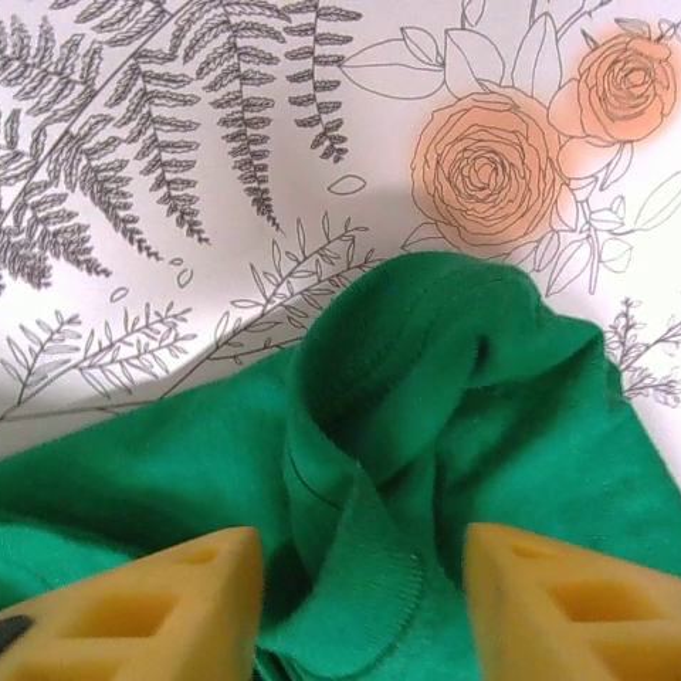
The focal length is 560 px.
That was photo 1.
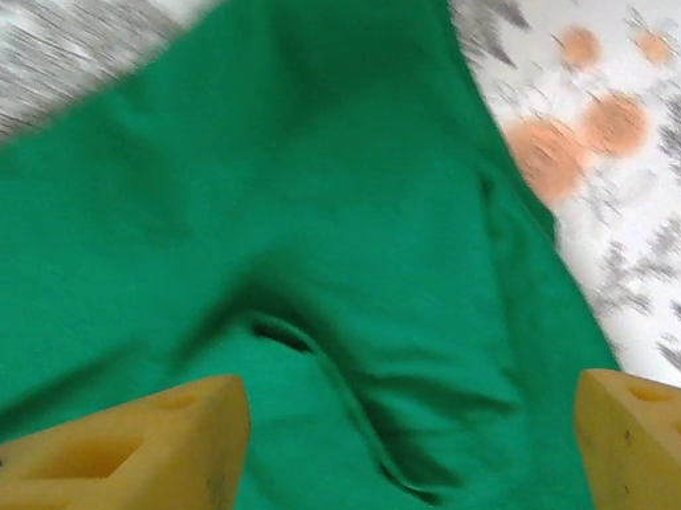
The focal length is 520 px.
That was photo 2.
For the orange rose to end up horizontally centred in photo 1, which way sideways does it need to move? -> left
